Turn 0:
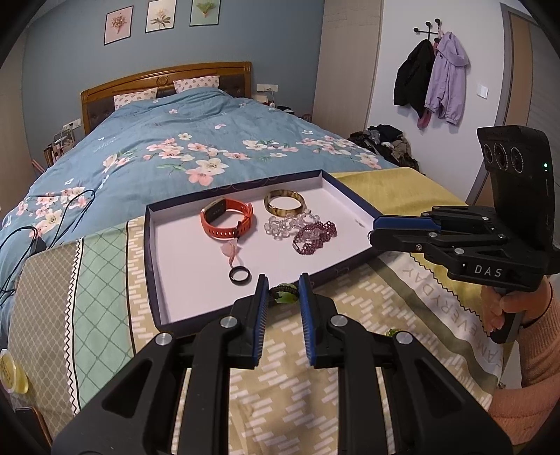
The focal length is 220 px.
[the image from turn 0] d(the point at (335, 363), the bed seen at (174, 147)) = 772 mm
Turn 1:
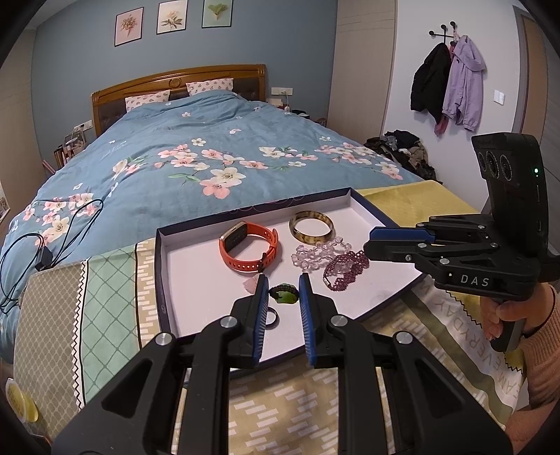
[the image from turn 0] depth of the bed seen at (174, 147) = 647 mm
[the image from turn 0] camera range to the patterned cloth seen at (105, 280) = 185 mm
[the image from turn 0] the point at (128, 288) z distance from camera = 186 mm
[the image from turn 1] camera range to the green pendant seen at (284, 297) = 124 mm
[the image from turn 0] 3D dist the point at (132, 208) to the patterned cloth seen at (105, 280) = 255 mm
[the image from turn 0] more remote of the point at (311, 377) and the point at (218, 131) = the point at (218, 131)
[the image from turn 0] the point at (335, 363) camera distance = 66 mm
